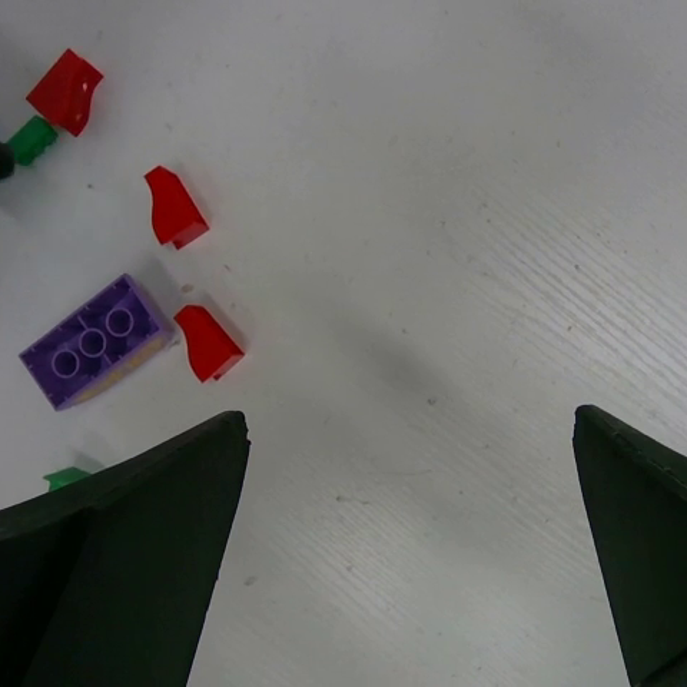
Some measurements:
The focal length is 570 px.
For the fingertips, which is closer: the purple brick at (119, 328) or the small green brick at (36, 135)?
purple brick
